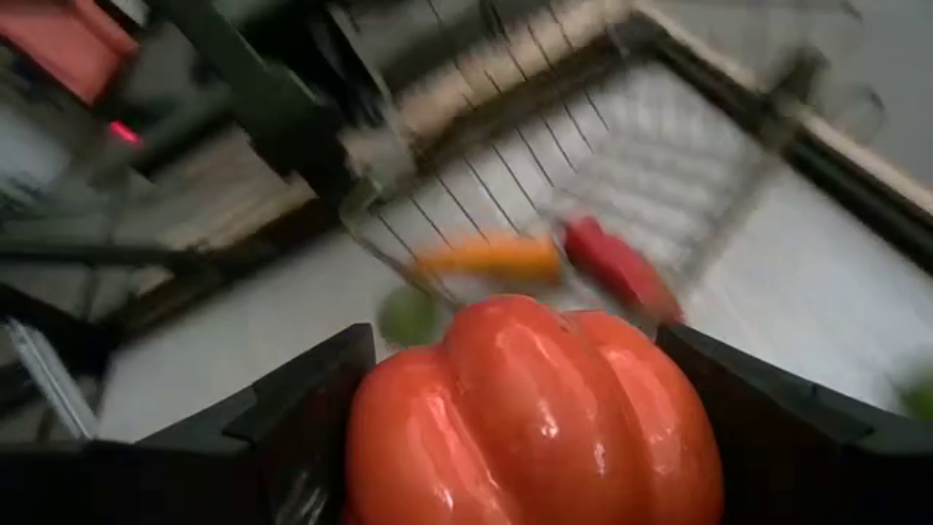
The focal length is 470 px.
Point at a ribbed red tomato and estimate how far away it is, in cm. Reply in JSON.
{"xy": [529, 423], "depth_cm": 6.7}
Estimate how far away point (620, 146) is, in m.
0.46
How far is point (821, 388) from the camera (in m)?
0.07
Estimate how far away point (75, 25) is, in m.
3.28
